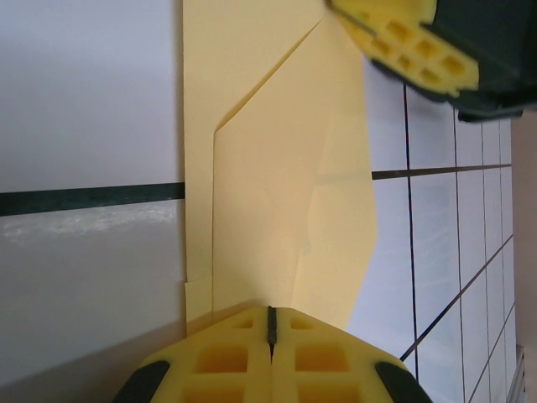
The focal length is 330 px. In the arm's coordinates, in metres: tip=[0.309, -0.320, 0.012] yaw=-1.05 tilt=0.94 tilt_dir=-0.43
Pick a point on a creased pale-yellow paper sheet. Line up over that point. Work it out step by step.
Creased pale-yellow paper sheet: pixel (282, 228)
Going straight down, the gripper lands at: (252, 318)
Gap right in the image ≈ 0.013 m
Gap up in the image ≈ 0.026 m
Image right, in the arm's axes = (cos(yaw), sin(yaw)) = (cos(-1.05), sin(-1.05)) = (0.498, -0.867)
Image up, in the arm's axes = (-sin(yaw), cos(yaw)) = (0.867, 0.498)
Move = gap right · image right + gap up · image up = 0.013 · (0.498, -0.867) + 0.026 · (0.867, 0.498) = (0.029, 0.002) m
New position = tip + move = (0.309, -0.320) + (0.029, 0.002) = (0.338, -0.318) m
Length of the move = √(0.029² + 0.002²) = 0.029 m
Lined up before the move (within 0.02 m)? 0.029 ≥ 0.02, so no
